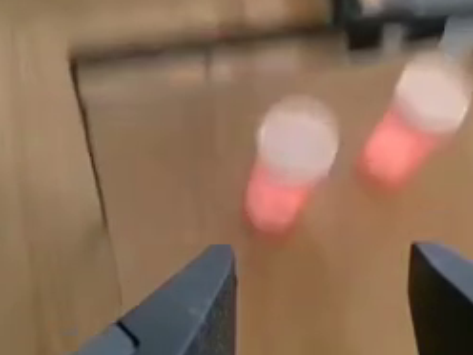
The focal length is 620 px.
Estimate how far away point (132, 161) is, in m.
0.254
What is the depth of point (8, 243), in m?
0.375
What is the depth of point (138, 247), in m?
0.239
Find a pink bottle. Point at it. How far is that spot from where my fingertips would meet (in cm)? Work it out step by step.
Where the fingertips would meet: at (333, 265), depth ≈ 10.9 cm
Pink bottle: at (296, 132), depth ≈ 20.3 cm
Ahead = object depth - fingertip depth = 20.3 - 10.9 = 9.4 cm
Right of the fingertips ≈ -0.3 cm
Down from the fingertips ≈ -2.7 cm
Total distance = sqrt(ahead^2 + right^2 + down^2) = sqrt(9.4^2 + (-0.3)^2 + (-2.7)^2) = 9.8 cm
